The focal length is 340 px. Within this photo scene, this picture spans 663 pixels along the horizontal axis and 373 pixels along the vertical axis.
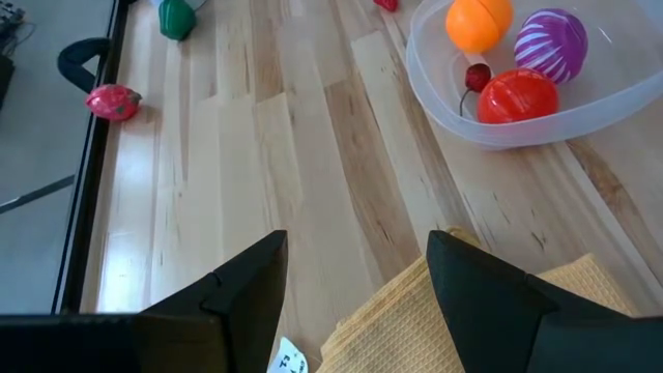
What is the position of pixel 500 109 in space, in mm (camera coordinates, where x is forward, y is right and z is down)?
(249, 124, -60)

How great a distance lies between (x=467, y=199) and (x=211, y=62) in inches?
15.33

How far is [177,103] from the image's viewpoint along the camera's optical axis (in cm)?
45.6

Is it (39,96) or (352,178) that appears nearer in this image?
(352,178)

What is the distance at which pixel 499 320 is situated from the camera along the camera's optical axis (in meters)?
0.070

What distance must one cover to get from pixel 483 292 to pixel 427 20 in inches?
14.32

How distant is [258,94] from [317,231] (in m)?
0.200

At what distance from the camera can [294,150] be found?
1.158ft

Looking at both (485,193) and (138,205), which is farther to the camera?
(138,205)

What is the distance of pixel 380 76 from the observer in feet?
1.165

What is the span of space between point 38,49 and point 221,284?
155.74 inches

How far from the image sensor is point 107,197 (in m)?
0.425

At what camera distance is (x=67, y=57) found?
52.9cm

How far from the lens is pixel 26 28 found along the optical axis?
314.0 centimetres

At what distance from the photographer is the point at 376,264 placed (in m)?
0.276

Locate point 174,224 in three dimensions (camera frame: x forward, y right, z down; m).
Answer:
(0.368, -0.176, 0.038)

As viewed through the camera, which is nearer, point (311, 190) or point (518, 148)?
point (518, 148)

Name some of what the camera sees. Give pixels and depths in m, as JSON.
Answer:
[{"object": "red fruit", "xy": [517, 95], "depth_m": 0.244}]
